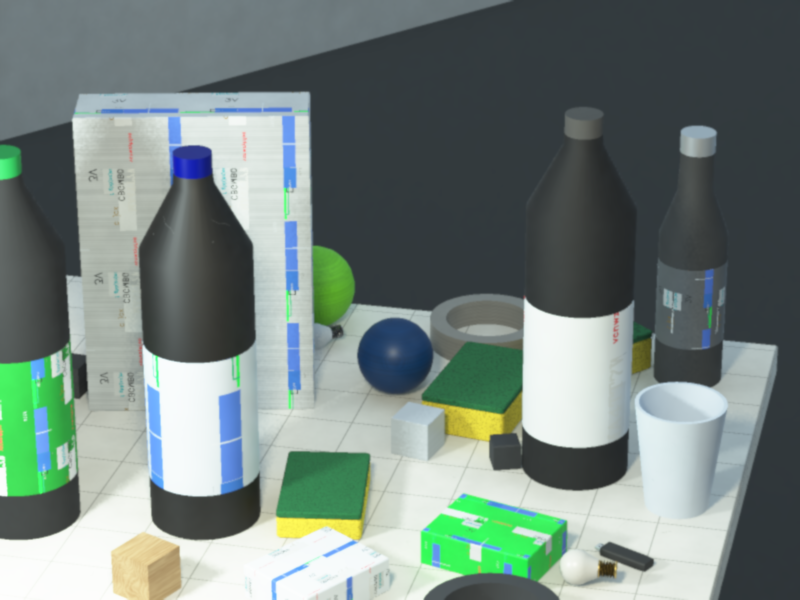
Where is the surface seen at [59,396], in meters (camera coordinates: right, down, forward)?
(-0.264, 0.075, 2.067)

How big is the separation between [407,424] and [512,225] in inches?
97.62

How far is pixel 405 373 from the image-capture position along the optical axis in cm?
229.5

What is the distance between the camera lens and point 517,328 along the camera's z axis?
96.37 inches

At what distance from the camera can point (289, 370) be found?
228.7 cm

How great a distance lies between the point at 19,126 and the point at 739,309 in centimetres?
150.9

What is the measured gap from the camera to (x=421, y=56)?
17.980 ft

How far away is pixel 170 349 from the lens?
80.02 inches

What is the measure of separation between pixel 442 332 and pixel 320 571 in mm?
439

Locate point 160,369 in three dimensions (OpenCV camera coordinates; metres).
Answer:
(-0.184, 0.053, 2.046)

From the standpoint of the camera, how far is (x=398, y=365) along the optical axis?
7.516 feet

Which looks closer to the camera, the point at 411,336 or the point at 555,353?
the point at 555,353

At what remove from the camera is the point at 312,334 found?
7.458ft

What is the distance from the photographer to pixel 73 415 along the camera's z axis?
2.095 metres

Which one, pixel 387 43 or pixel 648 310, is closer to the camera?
pixel 648 310

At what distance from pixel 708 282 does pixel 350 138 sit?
2803mm

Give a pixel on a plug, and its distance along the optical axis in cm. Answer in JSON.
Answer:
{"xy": [625, 556], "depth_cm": 205.7}

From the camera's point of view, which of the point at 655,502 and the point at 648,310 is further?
the point at 648,310
